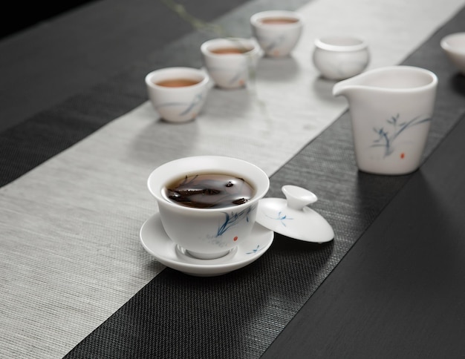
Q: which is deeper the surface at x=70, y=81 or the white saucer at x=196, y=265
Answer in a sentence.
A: Between the surface at x=70, y=81 and the white saucer at x=196, y=265, the object deeper in the scene is the surface at x=70, y=81.
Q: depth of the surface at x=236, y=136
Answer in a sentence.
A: In this image, the depth of the surface at x=236, y=136 is roughly 1060 millimetres.
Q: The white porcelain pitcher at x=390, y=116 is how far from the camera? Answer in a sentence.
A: The white porcelain pitcher at x=390, y=116 lies at roughly 928 millimetres from the camera.
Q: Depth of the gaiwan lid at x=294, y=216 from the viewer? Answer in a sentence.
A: Measured from the camera, the gaiwan lid at x=294, y=216 is 835 millimetres away.
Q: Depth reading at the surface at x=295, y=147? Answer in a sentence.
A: In camera coordinates, the surface at x=295, y=147 has a depth of 1025 millimetres.
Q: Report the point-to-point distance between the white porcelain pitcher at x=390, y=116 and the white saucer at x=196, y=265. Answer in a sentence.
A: The distance separating the white porcelain pitcher at x=390, y=116 and the white saucer at x=196, y=265 is roughly 263 millimetres.
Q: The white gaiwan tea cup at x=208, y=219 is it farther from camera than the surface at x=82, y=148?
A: No.
